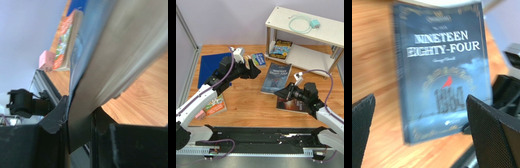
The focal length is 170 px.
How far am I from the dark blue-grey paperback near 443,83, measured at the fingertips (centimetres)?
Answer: 11.3 cm.
